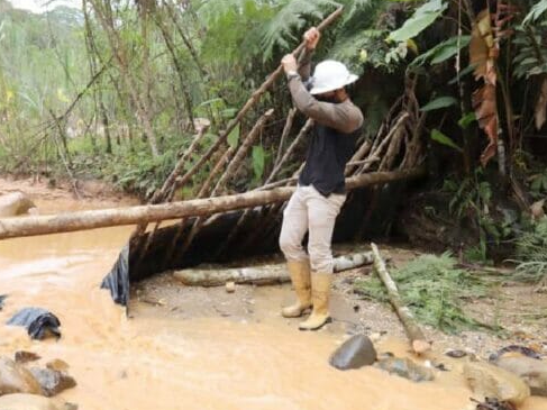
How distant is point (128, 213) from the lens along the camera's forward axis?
10.9 ft

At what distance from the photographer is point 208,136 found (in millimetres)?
6370

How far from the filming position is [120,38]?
21.6 ft

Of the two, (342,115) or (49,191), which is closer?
(342,115)

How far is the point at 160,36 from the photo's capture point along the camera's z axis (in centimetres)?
719

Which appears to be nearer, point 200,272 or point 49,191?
point 200,272

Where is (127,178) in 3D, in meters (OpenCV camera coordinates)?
(-2.04, -0.38, 7.34)

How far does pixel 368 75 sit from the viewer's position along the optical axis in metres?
5.05

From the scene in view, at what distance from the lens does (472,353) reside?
3.02 m

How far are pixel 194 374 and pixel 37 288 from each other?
1814mm

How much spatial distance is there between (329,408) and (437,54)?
3.20m

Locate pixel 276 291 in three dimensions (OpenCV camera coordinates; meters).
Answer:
(0.02, 0.67, 4.14)

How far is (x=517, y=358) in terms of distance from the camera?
2809mm

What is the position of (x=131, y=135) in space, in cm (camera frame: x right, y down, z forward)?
(-214, -105, 793)

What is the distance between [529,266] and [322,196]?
1912mm

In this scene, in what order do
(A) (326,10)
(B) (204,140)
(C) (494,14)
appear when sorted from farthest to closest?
(B) (204,140) > (A) (326,10) > (C) (494,14)

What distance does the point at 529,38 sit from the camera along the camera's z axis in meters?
3.99

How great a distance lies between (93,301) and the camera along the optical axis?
3.61 metres

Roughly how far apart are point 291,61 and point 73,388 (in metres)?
2.22

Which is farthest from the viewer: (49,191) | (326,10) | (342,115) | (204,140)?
(49,191)

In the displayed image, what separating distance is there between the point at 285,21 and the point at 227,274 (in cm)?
232

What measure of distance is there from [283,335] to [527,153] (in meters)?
2.85

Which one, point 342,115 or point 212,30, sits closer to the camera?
point 342,115
